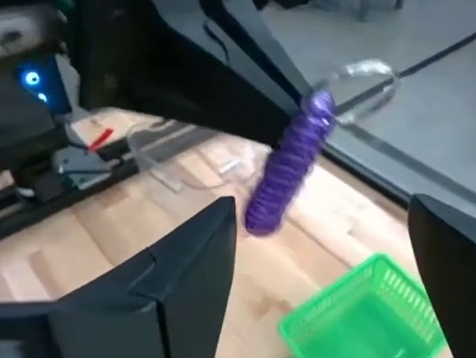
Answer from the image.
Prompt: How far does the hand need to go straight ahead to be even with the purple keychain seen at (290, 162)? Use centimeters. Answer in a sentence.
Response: To be level with the purple keychain seen at (290, 162), the gripper must still advance 1.6 cm.

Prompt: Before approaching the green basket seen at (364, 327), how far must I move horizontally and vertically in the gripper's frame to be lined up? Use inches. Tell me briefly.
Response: It's 2.7 in to the right and 11.2 in down.

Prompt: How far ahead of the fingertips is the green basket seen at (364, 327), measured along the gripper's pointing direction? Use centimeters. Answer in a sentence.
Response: Ignoring sideways offset, the green basket seen at (364, 327) is ahead of the fingertips along the gripper's pointing direction by 24.9 cm.

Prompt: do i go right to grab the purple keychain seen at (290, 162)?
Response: No

